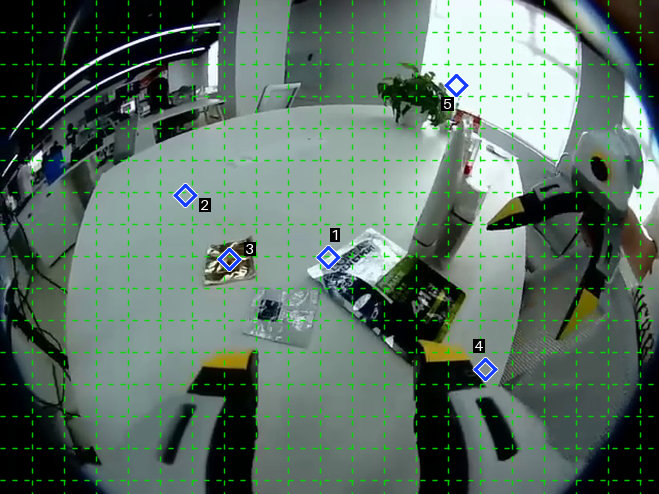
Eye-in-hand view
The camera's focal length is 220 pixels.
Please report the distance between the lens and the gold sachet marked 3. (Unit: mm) Approximately 242 millimeters
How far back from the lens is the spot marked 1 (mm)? Approximately 259 millimeters
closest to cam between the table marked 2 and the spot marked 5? The table marked 2
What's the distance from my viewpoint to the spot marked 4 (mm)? Approximately 163 millimeters
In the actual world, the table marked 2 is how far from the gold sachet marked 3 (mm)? Approximately 210 millimeters
